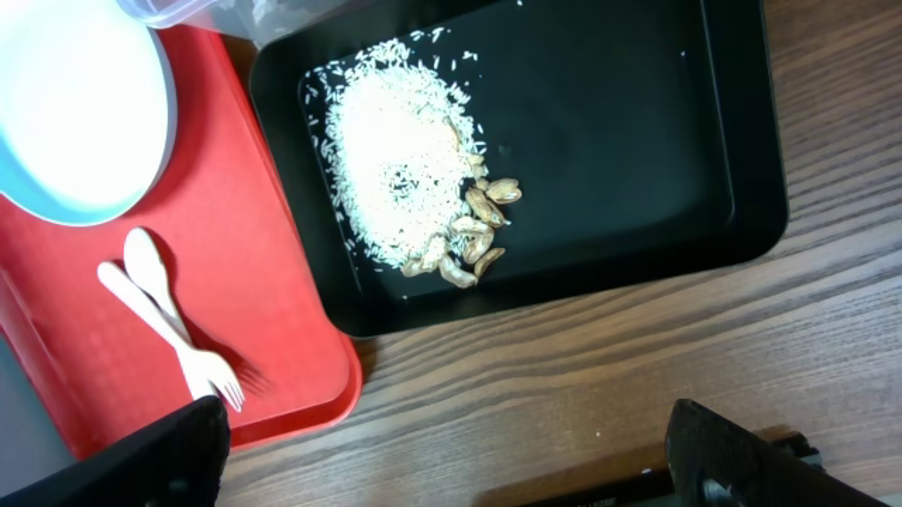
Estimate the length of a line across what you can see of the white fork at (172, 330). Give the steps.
Real size ≈ 15.3 cm
Opposite edges: (101, 263), (242, 396)
Apparent size = √((242 - 101)² + (396 - 263)²) = 194 px
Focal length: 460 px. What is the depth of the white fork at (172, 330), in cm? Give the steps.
Depth = focal length · real size / apparent size = 460 · 15.3 / 194 = 36.3 cm
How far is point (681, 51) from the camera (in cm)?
25.7
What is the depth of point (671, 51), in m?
0.258
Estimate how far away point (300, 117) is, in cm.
30.2
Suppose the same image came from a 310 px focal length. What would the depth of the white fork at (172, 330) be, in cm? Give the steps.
Depth = focal length · real size / apparent size = 310 · 15.3 / 194 = 24.4 cm
